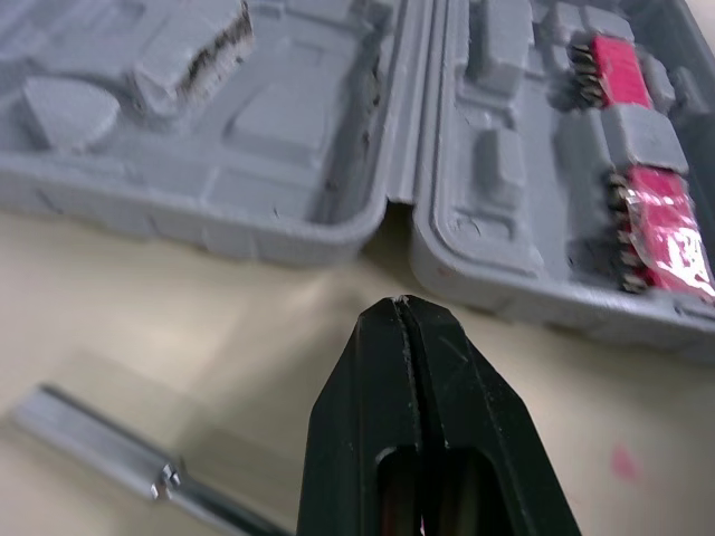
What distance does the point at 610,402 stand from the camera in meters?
0.108

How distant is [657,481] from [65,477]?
0.407 ft

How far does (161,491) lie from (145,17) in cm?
15.3

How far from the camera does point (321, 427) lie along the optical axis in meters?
0.064

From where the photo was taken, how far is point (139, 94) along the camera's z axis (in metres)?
0.131

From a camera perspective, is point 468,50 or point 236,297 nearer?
point 236,297

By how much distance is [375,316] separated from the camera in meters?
0.088

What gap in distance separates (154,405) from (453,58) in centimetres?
13.9

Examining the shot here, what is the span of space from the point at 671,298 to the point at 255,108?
0.130 m

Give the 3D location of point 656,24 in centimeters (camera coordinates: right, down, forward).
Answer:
(13.7, -11.4, 20.1)

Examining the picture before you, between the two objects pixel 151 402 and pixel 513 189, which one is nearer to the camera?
pixel 151 402

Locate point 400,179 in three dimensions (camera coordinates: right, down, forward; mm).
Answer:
(11, -24, 119)

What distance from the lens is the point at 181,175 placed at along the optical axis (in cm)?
11.8

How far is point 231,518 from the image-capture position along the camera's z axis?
8.2 cm

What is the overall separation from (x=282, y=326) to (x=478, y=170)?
74 millimetres

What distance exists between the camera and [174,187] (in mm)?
115

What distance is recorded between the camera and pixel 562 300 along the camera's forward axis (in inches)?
4.17

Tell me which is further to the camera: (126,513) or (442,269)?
(442,269)

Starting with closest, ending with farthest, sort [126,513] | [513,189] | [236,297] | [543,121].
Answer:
[126,513] → [236,297] → [513,189] → [543,121]

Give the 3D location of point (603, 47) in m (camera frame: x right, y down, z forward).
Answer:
(0.099, -0.091, 0.178)

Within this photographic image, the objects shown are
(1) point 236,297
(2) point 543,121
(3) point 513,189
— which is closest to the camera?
(1) point 236,297

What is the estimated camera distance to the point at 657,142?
0.148 m

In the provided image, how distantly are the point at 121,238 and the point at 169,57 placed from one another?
0.229ft
